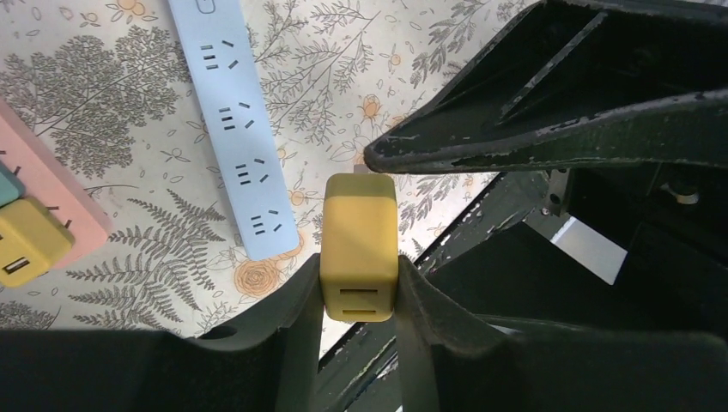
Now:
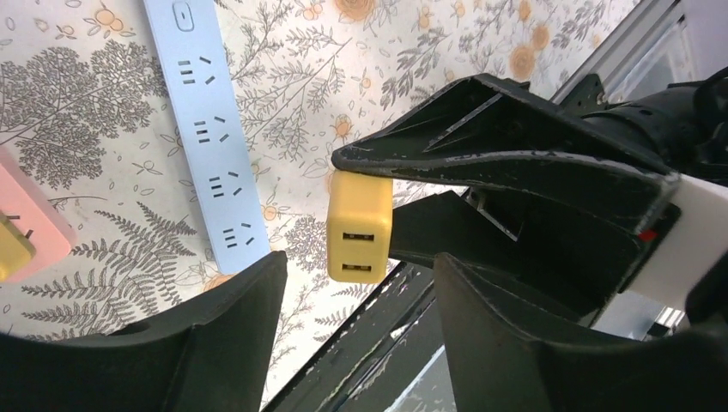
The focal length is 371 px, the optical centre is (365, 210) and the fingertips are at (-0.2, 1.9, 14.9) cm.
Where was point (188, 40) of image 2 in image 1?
[209, 23]
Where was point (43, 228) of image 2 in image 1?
[80, 218]
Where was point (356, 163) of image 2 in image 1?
[398, 160]
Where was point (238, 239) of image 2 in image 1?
[266, 225]
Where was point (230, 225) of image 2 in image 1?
[258, 212]
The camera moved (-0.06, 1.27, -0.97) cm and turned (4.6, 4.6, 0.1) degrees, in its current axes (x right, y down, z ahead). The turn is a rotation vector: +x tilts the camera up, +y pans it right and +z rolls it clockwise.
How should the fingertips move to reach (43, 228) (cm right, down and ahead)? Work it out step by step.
Same point in image 1: (80, 218)
Lens distortion: small
Corrected for the turn = (80, 218) rotated by (-4.6, -4.6, -0.1) degrees = (28, 250)
Disparity in y = 250 − 228 = 22 px
Pixels from centre = 250 − 210 = 40 px
Depth = (focal length × move down − pixels from centre × move ahead) / disparity = (371 × 1.27 − 40 × (-0.97)) / 22 = (471.17 − (-38.8)) / 22 = 509.97 / 22 = 23.2 cm
Right of the camera ≈ -20.5 cm
Down from the camera ≈ 1.2 cm
Offset = (right, down, depth) − fingertips = (-20.5, 1.2, 23.2) − (-0.2, 1.9, 14.9) = (-20.3, -0.7, 8.3) cm
Between the fingers? no
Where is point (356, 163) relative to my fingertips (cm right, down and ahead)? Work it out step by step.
Same point in image 1: (398, 160)
Lens distortion: small
Corrected for the turn = (398, 160) rotated by (-4.6, -4.6, -0.1) degrees = (368, 190)
Disparity in y = 190 − 163 = 27 px
Pixels from centre = 190 − 210 = -20 px
Depth = (focal length × move down − pixels from centre × move ahead) / disparity = (371 × 1.27 − (-20) × (-0.97)) / 27 = (471.17 − 19.4) / 27 = 451.77 / 27 = 16.7 cm
Right of the camera = (x − centre x) × depth / focal length = (356 − 365) × 16.7 / 371 = -0.4 cm
Down from the camera = (y − centre y) × depth / focal length = (163 − 210) × 16.7 / 371 = -2.1 cm
Offset = (right, down, depth) − fingertips = (-0.4, -2.1, 16.7) − (-0.2, 1.9, 14.9) = (-0.2, -4.0, 1.8) cm
Between the fingers? no
